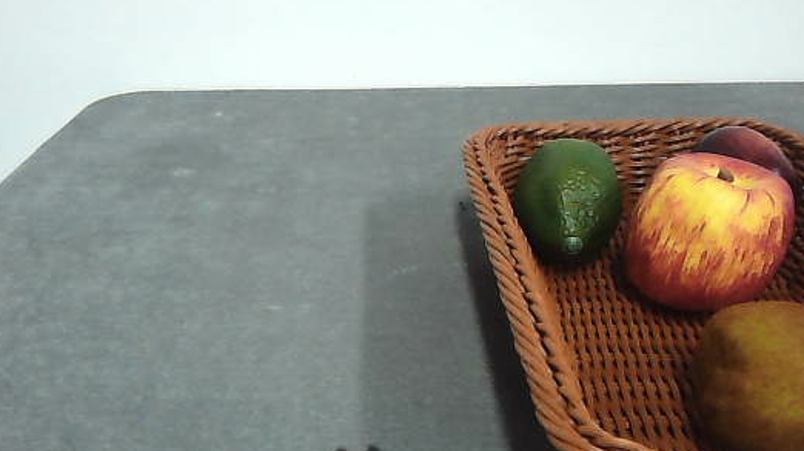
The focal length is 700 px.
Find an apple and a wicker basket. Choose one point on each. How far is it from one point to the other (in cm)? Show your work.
Apple: at (710, 230), depth ≈ 30.5 cm
Wicker basket: at (604, 354), depth ≈ 31.9 cm
Difference in the image plane ≈ 6.9 cm
Depth difference = 31.9 - 30.5 = 1.4 cm
Total distance = sqrt(difference in the image plane^2 + depth difference^2) = sqrt(6.9^2 + 1.4^2) = 7.0 cm
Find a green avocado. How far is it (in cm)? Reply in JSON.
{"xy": [567, 193], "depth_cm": 35.7}
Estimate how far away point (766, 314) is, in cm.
26.5
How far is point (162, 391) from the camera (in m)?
0.318
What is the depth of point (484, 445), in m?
0.286
